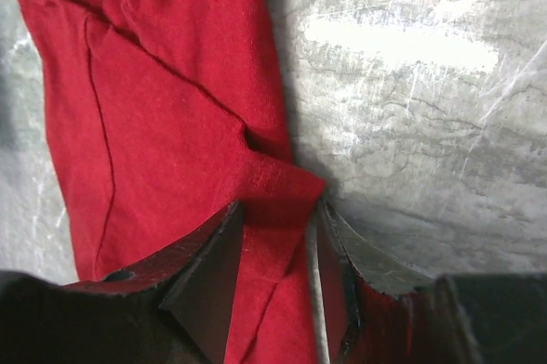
the red cloth at (x=153, y=36) distance from fingertips: 110 mm
